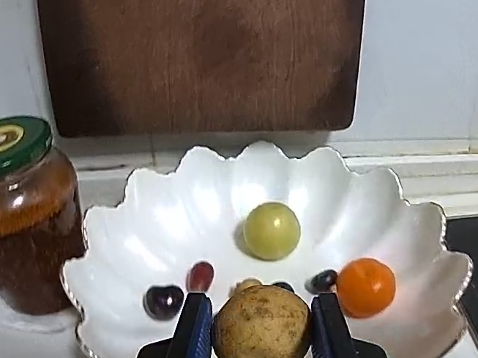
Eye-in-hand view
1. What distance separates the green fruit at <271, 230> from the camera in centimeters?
Close to 36.6 cm.
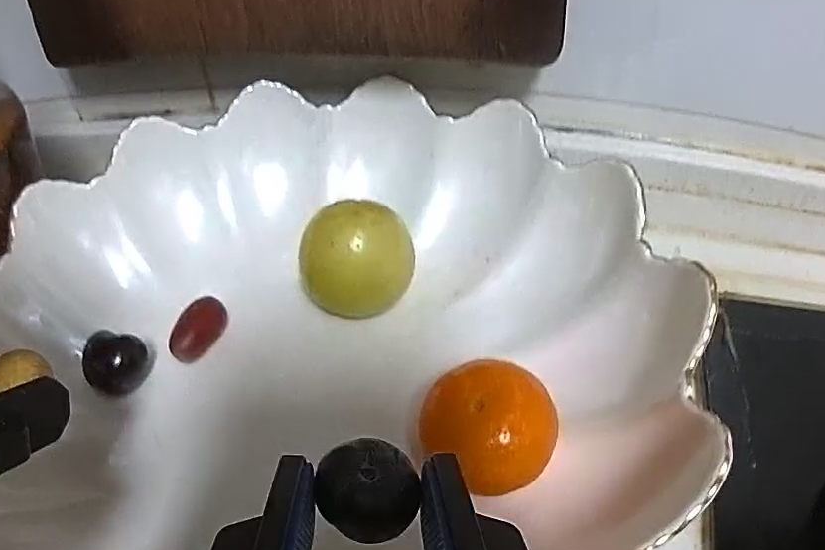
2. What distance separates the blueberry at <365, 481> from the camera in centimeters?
Close to 11.5 cm.
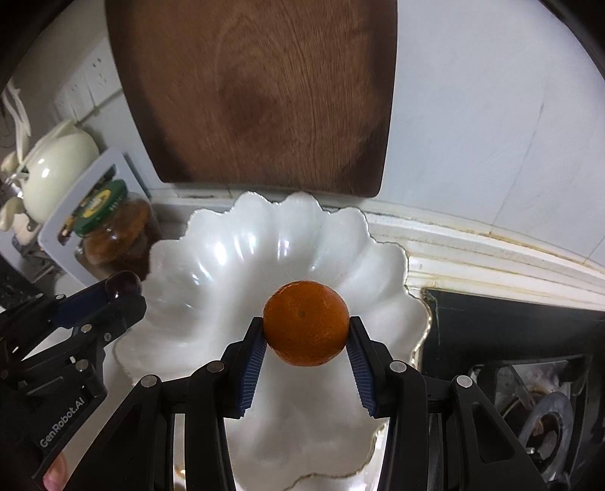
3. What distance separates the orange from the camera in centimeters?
Close to 10.0 cm.
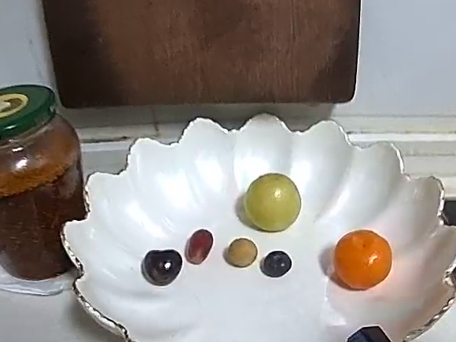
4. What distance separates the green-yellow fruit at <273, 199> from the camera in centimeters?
Close to 38.7 cm.
